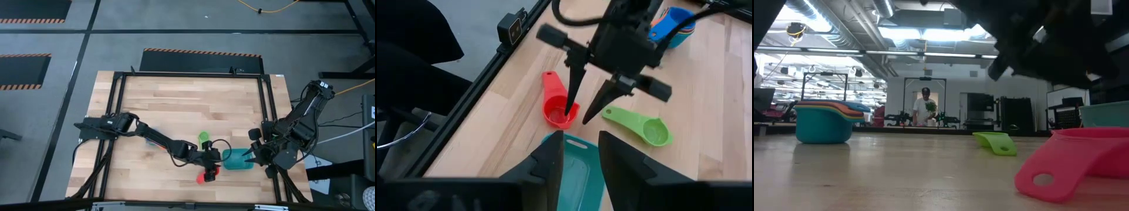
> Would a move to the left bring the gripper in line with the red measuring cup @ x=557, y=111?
yes
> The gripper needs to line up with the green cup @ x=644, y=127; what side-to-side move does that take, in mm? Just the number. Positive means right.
143
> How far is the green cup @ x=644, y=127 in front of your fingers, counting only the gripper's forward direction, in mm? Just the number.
228
